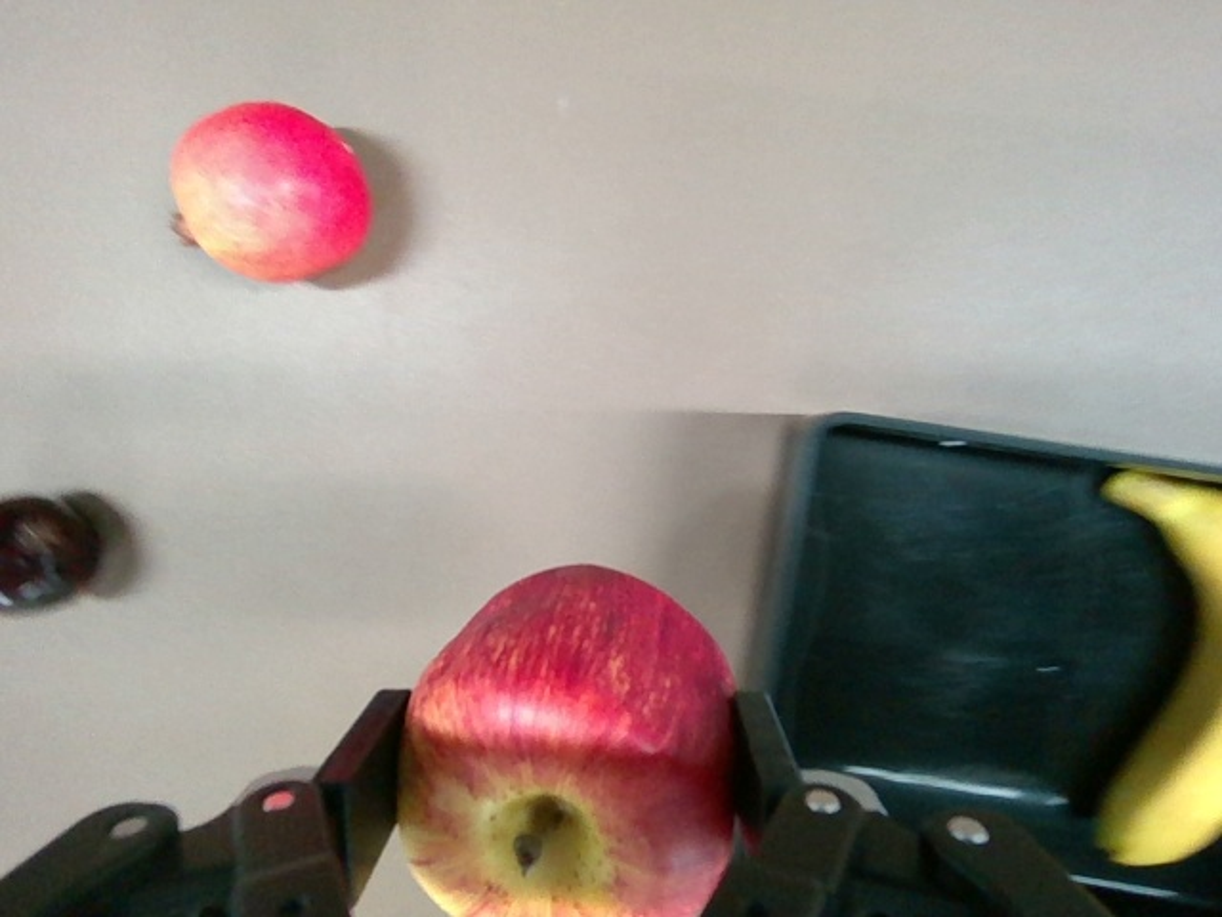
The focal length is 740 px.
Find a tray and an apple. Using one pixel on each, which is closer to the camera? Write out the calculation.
Tray: at (955, 612), depth ≈ 36.6 cm
Apple: at (568, 690), depth ≈ 13.0 cm
Depths: 13.0 < 36.6
Answer: apple
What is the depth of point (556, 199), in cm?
35.1
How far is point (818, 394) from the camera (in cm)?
35.6
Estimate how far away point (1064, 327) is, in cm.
34.2
